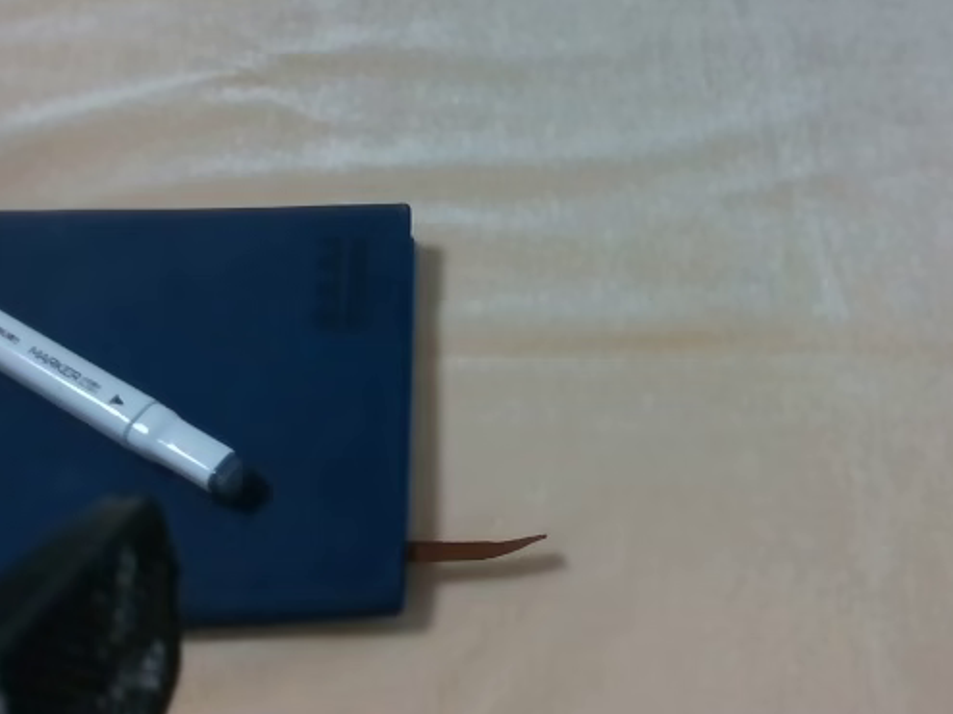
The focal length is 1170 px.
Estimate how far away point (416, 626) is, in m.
0.361
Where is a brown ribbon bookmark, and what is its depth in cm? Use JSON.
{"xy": [420, 553], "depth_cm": 36.8}
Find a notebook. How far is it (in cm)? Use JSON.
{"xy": [262, 322], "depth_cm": 40.8}
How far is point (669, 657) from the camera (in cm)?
35.9
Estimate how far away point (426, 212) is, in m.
0.466
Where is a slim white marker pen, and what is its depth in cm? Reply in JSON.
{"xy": [122, 412], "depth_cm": 36.4}
